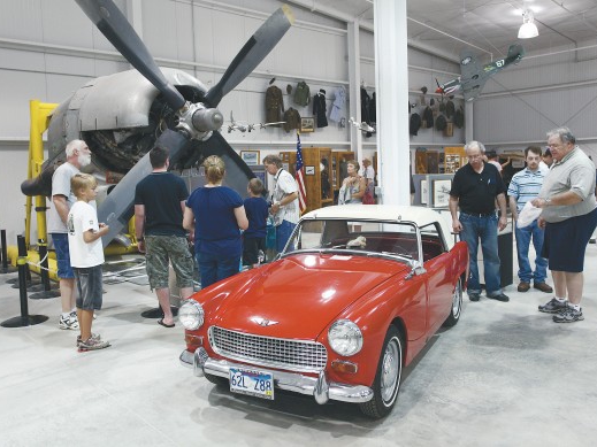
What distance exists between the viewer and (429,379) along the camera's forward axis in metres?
3.89

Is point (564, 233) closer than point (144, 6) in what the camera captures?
Yes

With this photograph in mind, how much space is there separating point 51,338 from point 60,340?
6.3 inches

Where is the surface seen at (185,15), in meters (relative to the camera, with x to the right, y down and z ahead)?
(-3.10, -5.73, 14.05)

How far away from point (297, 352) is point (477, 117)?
23818 millimetres

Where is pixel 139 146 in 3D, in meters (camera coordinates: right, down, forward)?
(-2.46, -1.19, 7.91)

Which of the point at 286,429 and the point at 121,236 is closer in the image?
the point at 286,429

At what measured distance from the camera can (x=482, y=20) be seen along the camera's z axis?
18116mm

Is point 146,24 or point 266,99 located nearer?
point 146,24

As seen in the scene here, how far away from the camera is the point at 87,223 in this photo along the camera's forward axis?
14.7ft

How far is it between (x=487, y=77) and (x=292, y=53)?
6332 millimetres

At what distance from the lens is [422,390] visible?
3712 millimetres

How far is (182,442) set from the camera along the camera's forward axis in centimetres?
306

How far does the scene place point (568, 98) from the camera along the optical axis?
844 inches

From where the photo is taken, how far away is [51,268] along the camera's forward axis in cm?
744

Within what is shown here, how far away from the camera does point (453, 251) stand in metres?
4.95

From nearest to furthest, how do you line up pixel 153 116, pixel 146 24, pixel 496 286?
pixel 496 286, pixel 153 116, pixel 146 24

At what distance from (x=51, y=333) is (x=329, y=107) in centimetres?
1410

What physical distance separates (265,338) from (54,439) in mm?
1444

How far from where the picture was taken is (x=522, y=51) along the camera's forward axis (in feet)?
45.2

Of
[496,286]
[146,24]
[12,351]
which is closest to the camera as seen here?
[12,351]

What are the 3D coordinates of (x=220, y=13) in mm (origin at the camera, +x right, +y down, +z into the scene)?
(-2270, -6107, 14821)

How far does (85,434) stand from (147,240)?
90.9 inches
